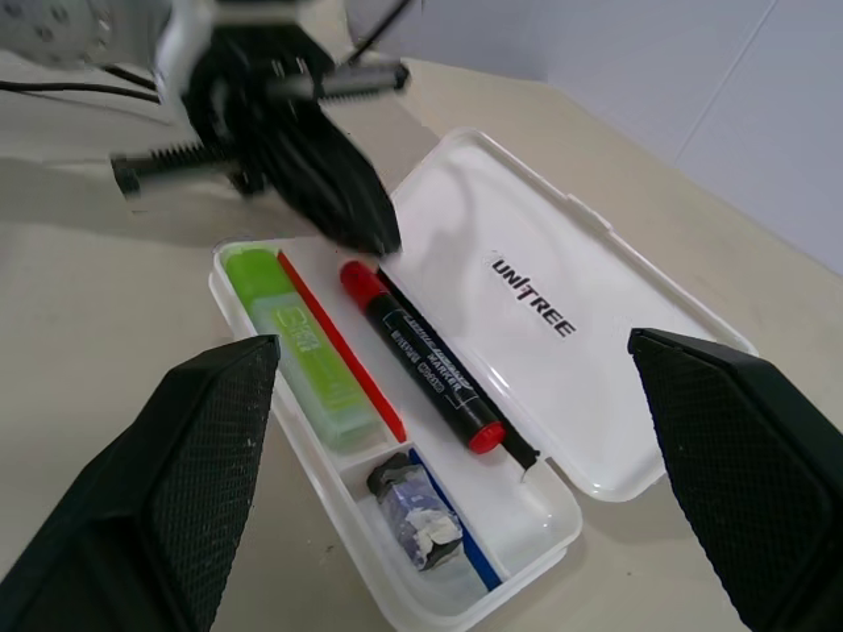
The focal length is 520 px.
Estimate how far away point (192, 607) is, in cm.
6.3
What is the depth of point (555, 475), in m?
0.22
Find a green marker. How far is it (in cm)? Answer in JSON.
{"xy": [340, 414], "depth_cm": 20.2}
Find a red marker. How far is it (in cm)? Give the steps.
Position in the image: (428, 362)
Edge pixels: (404, 368), (436, 344)
Apparent span = √((436 - 404)² + (368 - 344)²) = 40 px
True span ≈ 1.8 cm
Distance = focal length · true span / apparent span = 520 · 1.8 / 40 = 23.4 cm
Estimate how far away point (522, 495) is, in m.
0.22
